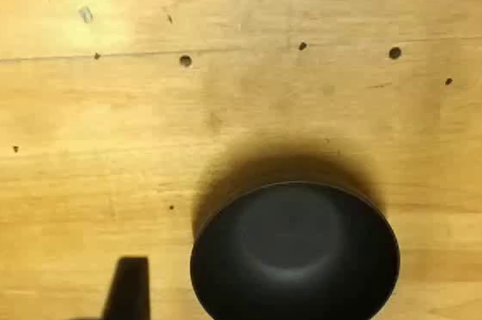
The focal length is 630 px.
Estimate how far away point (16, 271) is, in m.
0.637
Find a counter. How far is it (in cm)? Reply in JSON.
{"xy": [44, 216], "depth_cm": 59.7}
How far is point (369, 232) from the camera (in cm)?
56.4
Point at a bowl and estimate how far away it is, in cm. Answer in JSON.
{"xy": [295, 267], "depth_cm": 61.8}
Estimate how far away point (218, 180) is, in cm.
56.6
